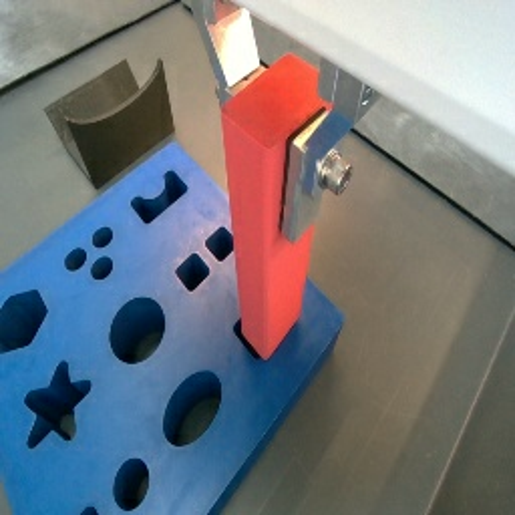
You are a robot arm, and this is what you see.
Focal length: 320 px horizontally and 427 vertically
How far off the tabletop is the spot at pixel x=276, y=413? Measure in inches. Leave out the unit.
1.9

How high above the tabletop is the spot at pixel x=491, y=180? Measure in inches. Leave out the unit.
1.1

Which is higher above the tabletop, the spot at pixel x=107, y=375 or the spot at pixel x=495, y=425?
spot at pixel x=107, y=375

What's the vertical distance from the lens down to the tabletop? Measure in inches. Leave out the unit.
10.8

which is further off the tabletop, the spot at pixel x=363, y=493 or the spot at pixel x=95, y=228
spot at pixel x=95, y=228

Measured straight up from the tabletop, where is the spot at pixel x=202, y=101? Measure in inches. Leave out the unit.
0.0

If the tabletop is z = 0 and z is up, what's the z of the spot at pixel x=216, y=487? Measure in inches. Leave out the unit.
2.0

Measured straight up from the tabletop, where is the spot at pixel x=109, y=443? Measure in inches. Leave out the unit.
2.0

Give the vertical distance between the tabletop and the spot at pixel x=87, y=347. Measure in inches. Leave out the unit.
2.0

